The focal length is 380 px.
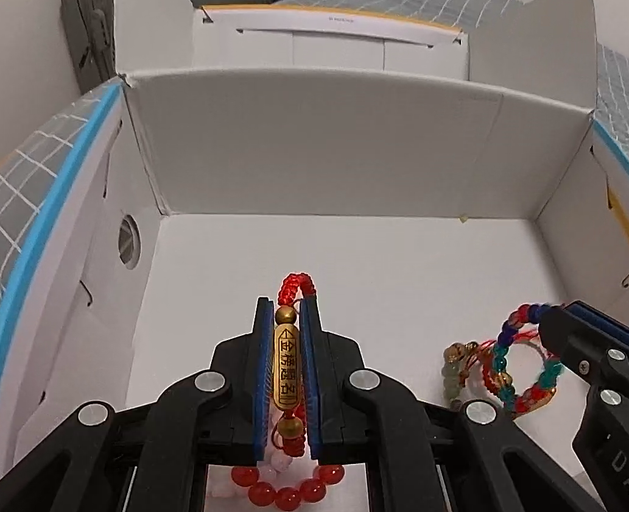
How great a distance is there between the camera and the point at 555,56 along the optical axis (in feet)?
0.82

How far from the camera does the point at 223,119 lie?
0.21m

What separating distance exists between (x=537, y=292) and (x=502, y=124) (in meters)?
0.13

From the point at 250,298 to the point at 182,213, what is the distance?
3.61 inches

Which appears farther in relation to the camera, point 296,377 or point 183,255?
point 183,255

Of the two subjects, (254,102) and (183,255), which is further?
(183,255)

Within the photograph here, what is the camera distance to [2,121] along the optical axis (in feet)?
1.81

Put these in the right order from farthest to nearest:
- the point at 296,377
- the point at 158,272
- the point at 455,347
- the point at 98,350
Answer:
the point at 158,272, the point at 455,347, the point at 98,350, the point at 296,377

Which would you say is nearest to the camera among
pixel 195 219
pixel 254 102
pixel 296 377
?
pixel 296 377

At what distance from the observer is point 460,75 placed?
0.41m

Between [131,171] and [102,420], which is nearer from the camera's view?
[102,420]

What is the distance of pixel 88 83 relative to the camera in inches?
25.26

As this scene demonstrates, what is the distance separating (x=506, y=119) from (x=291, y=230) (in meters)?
0.18

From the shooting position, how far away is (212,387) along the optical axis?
0.246 feet

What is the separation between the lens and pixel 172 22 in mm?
277

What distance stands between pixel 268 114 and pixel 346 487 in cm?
21.9

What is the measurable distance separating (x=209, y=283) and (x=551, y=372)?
21.5 cm

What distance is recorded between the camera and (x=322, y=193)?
0.27 meters

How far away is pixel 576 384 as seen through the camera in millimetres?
214

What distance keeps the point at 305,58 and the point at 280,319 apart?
1.200 ft

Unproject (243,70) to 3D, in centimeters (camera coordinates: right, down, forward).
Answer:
(-3.8, -10.3, 18.8)

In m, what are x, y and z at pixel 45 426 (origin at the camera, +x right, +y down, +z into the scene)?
(-0.105, 0.073, 0.110)

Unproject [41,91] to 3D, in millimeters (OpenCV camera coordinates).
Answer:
(-599, -353, 603)
